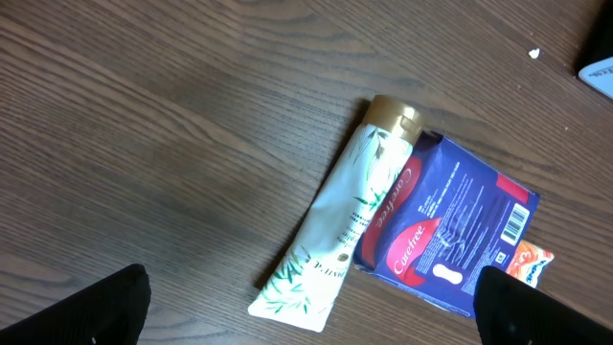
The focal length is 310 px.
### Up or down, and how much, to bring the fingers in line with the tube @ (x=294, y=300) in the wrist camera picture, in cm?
down by 13.6

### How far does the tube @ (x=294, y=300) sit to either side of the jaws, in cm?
left by 1.0

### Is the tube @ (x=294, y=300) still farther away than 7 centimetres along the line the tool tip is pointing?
yes

